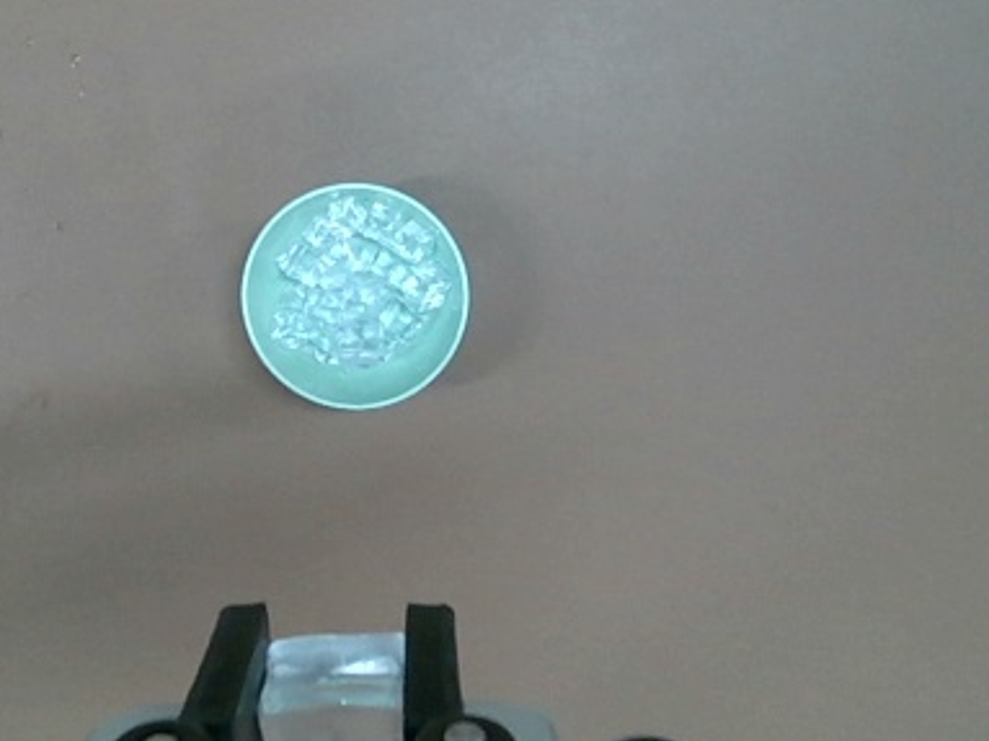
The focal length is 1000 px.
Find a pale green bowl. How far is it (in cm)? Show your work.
Position in the image: (409, 370)
Endpoints: (241, 296), (468, 296)
Size in the image = 468 - 241 = 227 px
Physical size: about 13.6 cm
Depth = focal length * physical size / size in the image = 1000 * 13.6 / 227 = 59.9 cm
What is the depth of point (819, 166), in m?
0.617
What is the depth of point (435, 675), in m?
0.135
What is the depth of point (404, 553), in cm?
65.6
